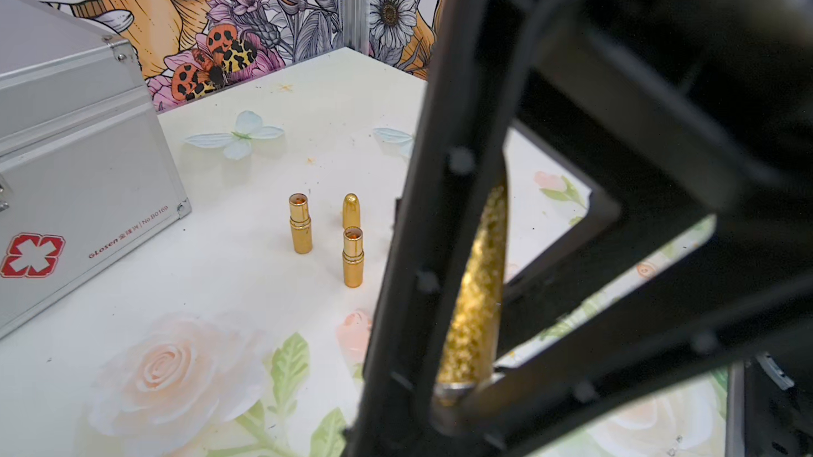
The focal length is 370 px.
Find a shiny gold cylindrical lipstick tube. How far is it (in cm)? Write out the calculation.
Pixel: (298, 201)
Edges: (298, 193), (302, 253)
Span in pixels = sqrt((302 - 298)^2 + (253 - 193)^2) = 60 px
Real span ≈ 5.9 cm
Distance from the camera = focal length * real span / span in pixels = 370 * 5.9 / 60 = 36.4 cm
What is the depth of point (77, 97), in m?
0.269
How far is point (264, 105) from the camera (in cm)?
56.7
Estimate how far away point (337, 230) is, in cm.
40.7
